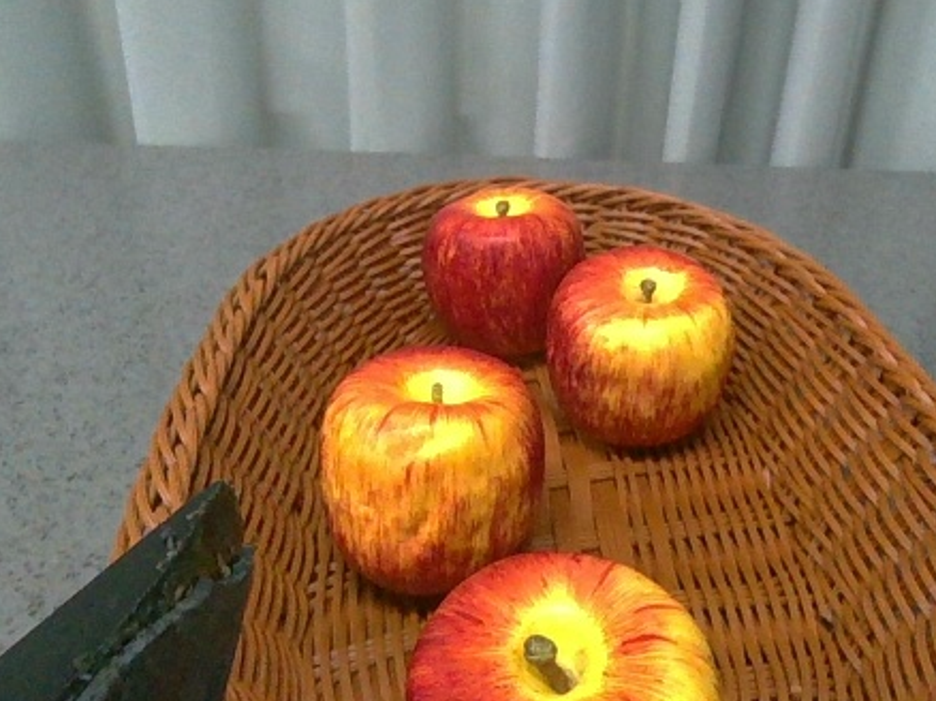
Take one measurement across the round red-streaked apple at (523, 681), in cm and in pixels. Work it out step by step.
Physical span ≈ 6.4 cm
Opposite edges: (407, 681), (716, 681)
Span in pixels = 716 - 407 = 309 px
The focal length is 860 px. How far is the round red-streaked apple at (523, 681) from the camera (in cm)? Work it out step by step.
Depth = focal length · physical span / span in pixels = 860 · 6.4 / 309 = 17.8 cm
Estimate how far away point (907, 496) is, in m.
0.26
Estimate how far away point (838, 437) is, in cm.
29.6
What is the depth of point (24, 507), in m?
0.31
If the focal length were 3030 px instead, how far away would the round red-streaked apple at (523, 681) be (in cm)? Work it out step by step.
Depth = focal length · physical span / span in pixels = 3030 · 6.4 / 309 = 62.8 cm
